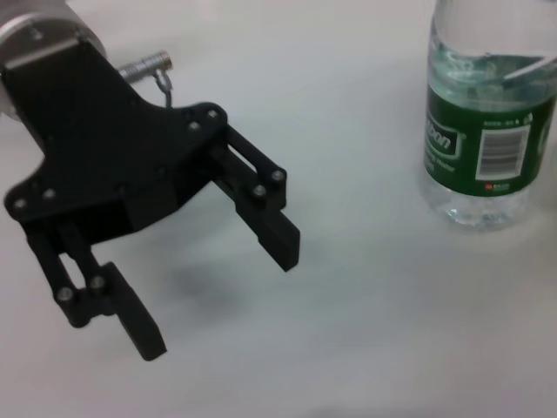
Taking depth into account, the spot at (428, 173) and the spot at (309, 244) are 7.7 centimeters apart.
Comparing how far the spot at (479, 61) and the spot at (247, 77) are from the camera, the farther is the spot at (247, 77).
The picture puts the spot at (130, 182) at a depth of 17.7 centimeters.
